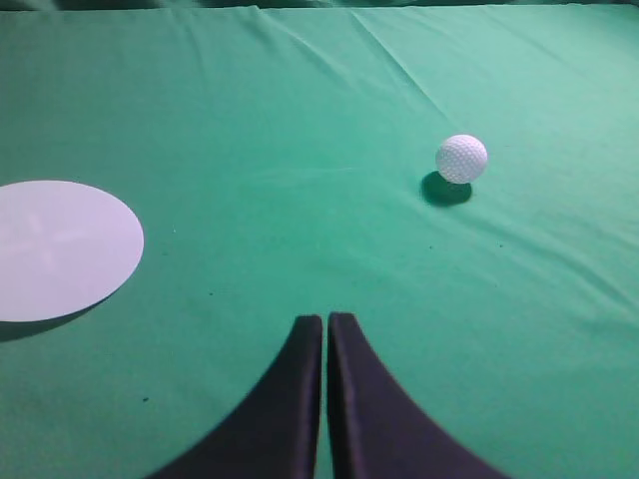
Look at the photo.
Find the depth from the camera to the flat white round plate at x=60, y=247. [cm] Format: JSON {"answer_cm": 30.6}
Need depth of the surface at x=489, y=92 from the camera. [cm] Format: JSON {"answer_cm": 54.1}
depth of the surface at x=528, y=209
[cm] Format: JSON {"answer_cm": 39.5}
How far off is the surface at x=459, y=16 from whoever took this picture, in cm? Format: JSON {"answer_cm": 70.6}
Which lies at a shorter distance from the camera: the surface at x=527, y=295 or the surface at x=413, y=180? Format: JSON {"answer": "surface at x=527, y=295"}
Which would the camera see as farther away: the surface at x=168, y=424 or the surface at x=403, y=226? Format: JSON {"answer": "surface at x=403, y=226"}
